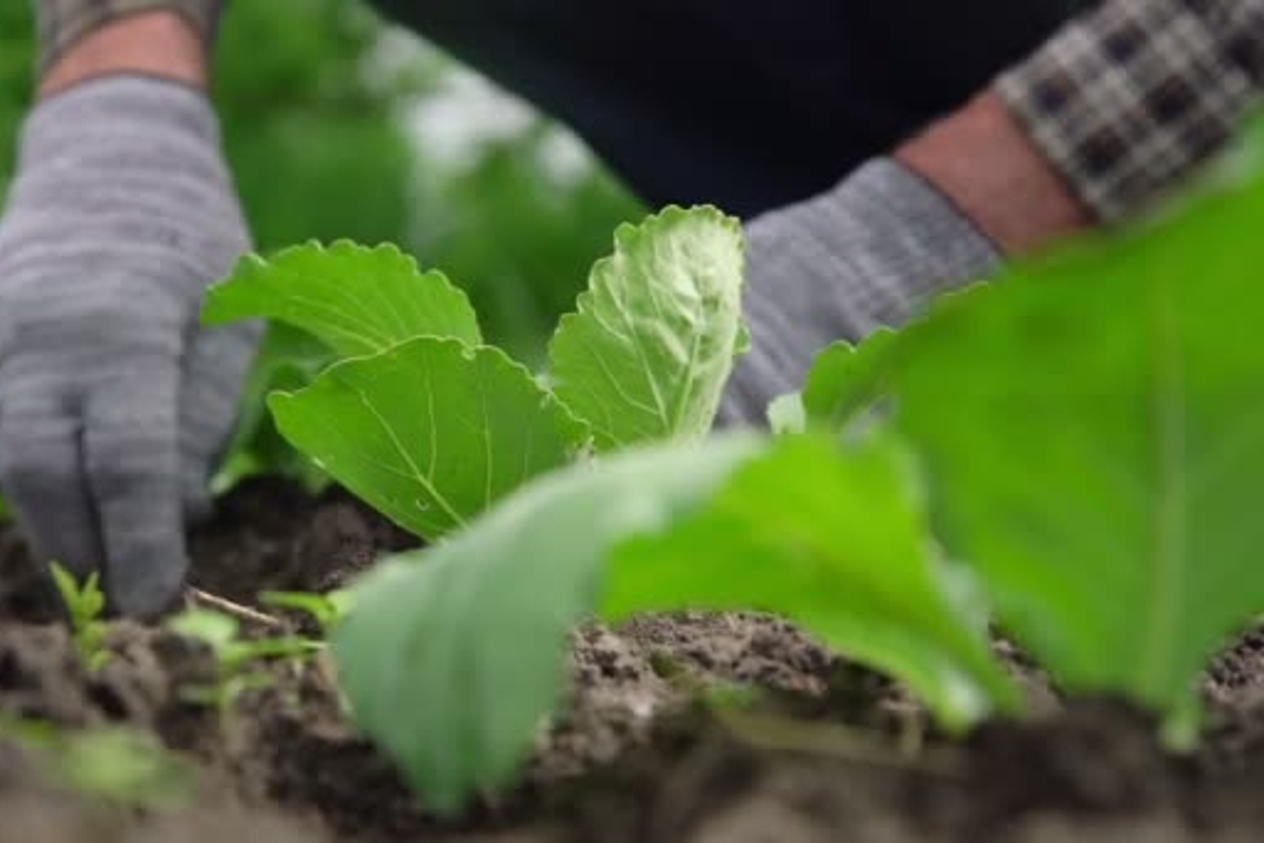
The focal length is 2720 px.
[INFO] distance from camera to the green leaf at (503, 612): 46.8 centimeters
[INFO] the plant stem at (232, 610) camera depth: 68.2 centimeters
[INFO] less depth (the small green sprout at (104, 762) vs the gray gardening glove at (109, 333)): the small green sprout
[INFO] Distance (the small green sprout at (104, 762), the plant stem at (232, 610)): 20.2 centimeters
[INFO] the spot at (1252, 331) camera range: 44.8 centimeters
[INFO] the green leaf at (503, 612) / the gray gardening glove at (109, 333) distance: 50.4 centimeters
[INFO] depth to the spot at (124, 62): 107.9 centimeters
[INFO] the spot at (696, 292) distance to camera: 68.4 centimeters
